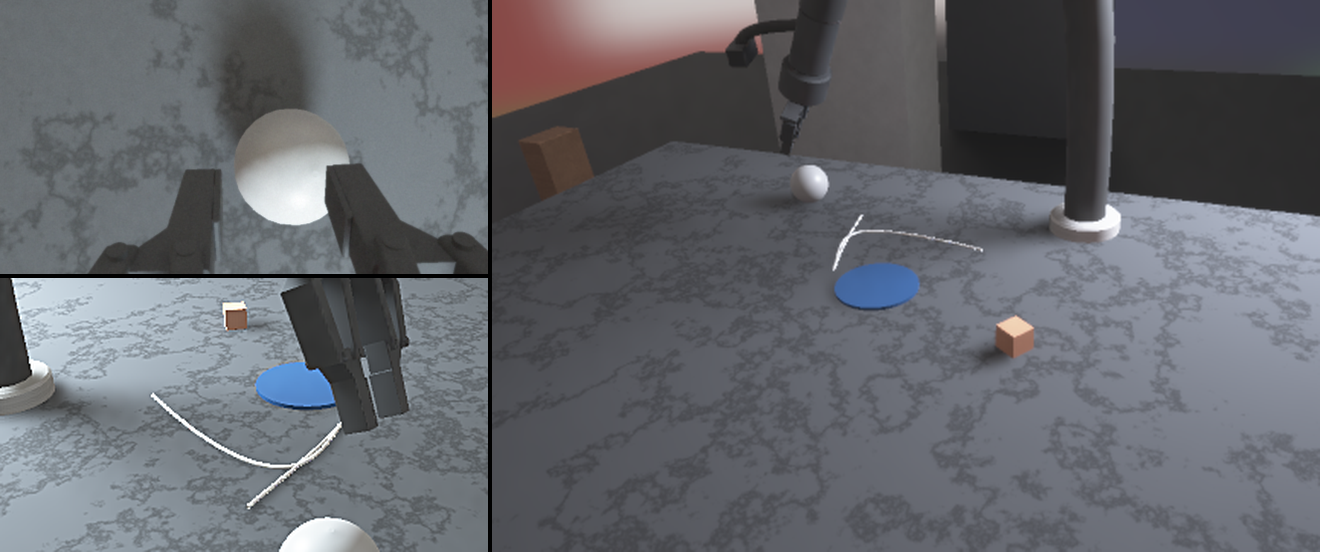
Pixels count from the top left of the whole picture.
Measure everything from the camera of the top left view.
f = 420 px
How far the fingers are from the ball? 0.055 m.
